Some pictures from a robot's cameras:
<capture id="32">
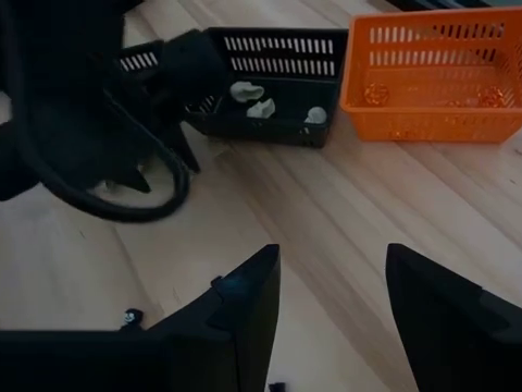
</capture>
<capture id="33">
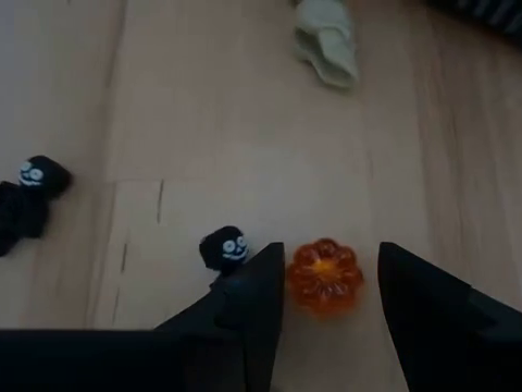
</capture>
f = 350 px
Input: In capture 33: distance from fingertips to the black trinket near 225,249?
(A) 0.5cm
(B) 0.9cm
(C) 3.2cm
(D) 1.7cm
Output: C
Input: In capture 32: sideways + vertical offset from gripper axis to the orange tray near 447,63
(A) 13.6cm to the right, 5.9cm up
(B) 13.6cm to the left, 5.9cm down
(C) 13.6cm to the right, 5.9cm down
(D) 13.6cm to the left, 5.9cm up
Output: A
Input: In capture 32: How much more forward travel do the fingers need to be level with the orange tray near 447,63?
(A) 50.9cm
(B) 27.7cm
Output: B
